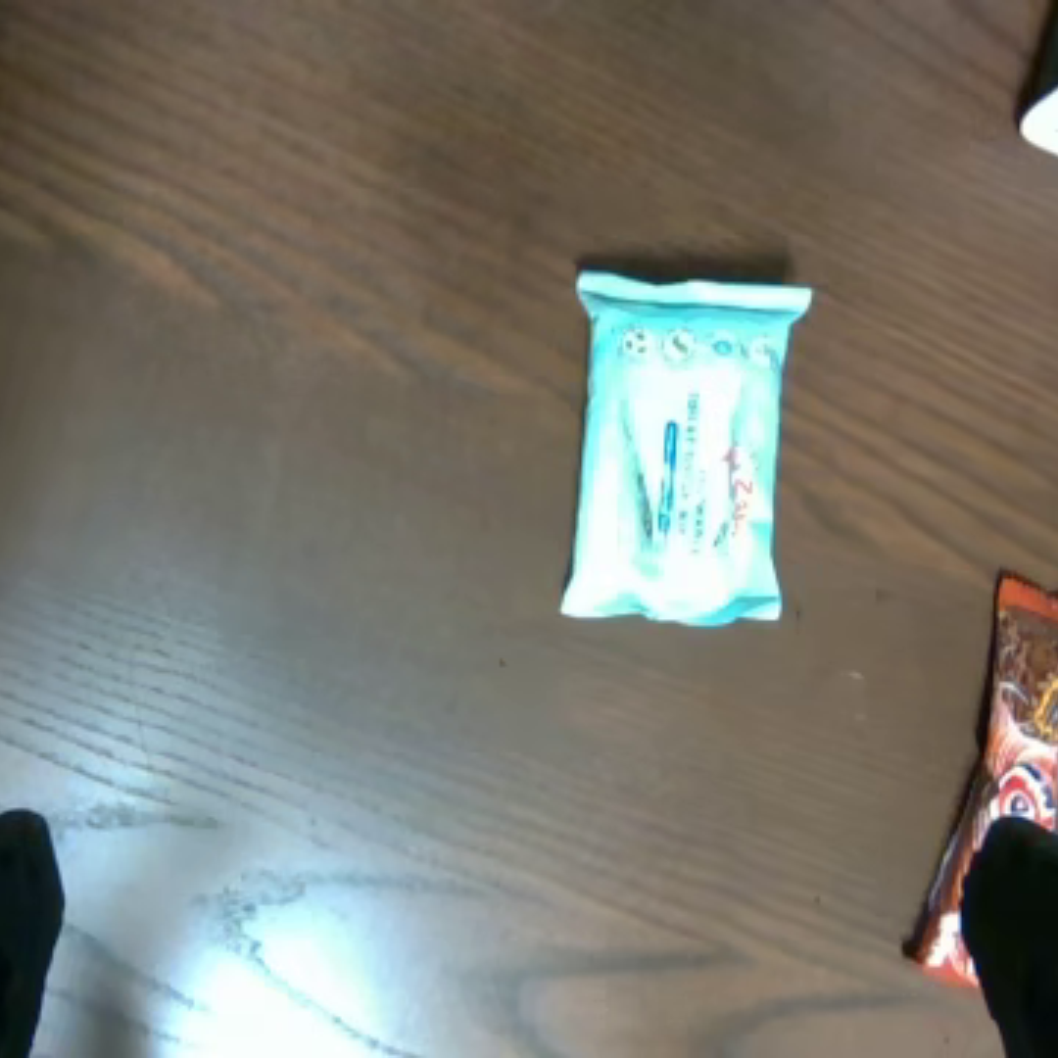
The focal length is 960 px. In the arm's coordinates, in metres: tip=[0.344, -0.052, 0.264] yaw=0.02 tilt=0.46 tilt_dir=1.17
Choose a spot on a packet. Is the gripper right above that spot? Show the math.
Packet: pixel (671, 553)
Going straight down, the gripper lands at: (359, 590)
Offset right in the image ≈ 0.114 m
Offset up in the image ≈ 0.015 m
Image right, in the arm's axes = (cos(yaw), sin(yaw)) = (cos(0.02), sin(0.02)) = (1.000, 0.020)
Image up, in the arm's axes = (-sin(yaw), cos(yaw)) = (-0.020, 1.000)
Move = offset right · image right + offset up · image up = 0.114 · (1.000, 0.020) + 0.015 · (-0.020, 1.000) = (0.114, 0.017) m
Goal = tip + move = (0.344, -0.052) + (0.114, 0.017) = (0.458, -0.035) m
Length of the move = √(0.114² + 0.017²) = 0.115 m
Lined up (within 0.02 m)? 0.115 ≥ 0.02, so no
